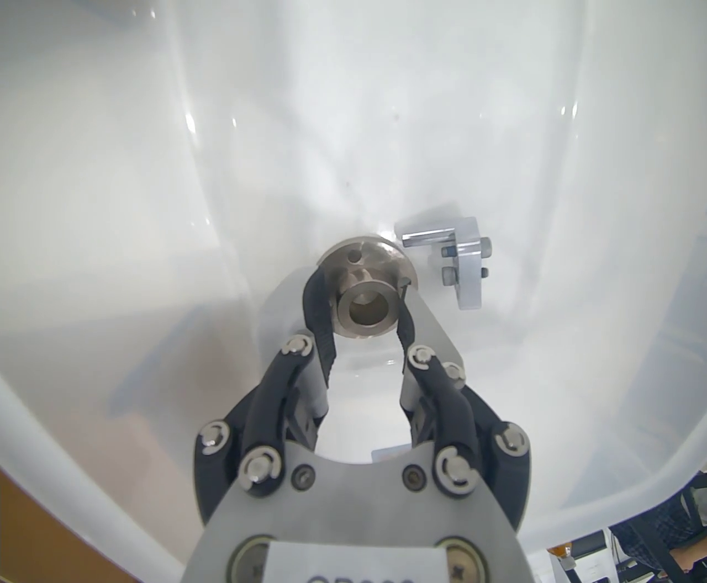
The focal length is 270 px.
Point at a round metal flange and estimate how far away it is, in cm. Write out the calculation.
Pixel: (367, 272)
Endpoints: (360, 237), (382, 333)
Size in the image = sqrt((382 - 360)**2 + (333 - 237)**2) = 98 px
Actual size ~ 5.0 cm
Distance from the camera = focal length * actual size / size in the image = 270 * 5.0 / 98 = 13.8 cm
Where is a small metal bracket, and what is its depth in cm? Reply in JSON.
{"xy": [465, 245], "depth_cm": 11.8}
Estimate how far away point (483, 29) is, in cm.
9.6
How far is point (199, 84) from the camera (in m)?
0.093
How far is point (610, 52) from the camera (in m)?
0.102
